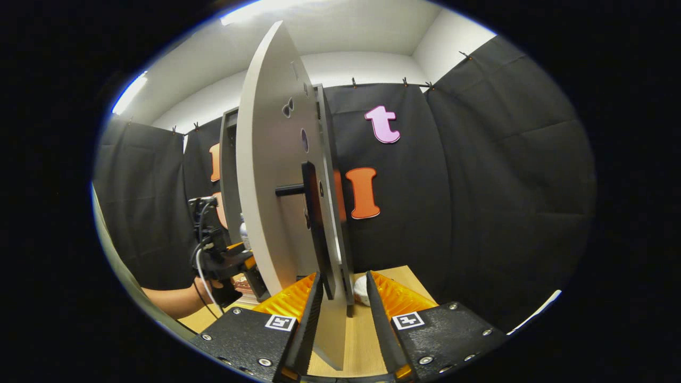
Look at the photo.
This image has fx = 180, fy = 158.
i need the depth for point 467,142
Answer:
78.3 cm
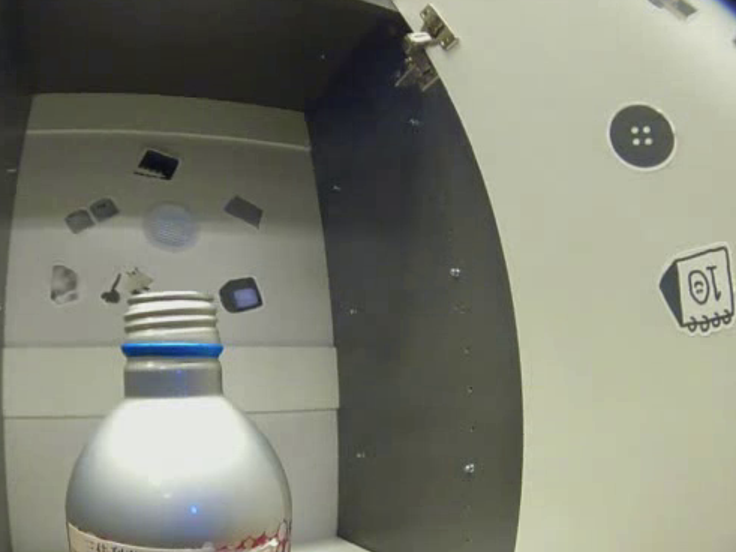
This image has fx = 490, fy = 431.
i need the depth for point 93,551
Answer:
7.6 cm
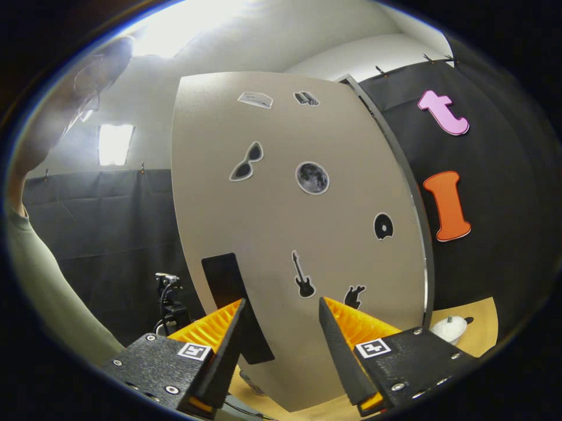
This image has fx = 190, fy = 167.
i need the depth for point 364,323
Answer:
8.5 cm
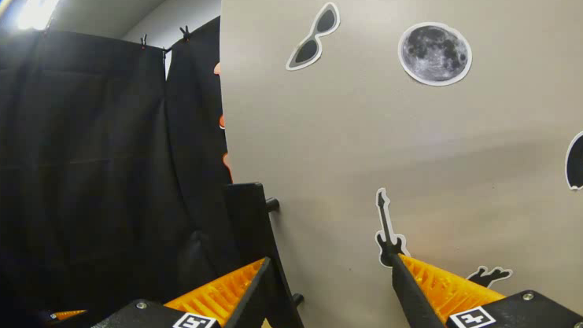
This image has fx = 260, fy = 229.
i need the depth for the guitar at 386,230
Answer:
14.1 cm
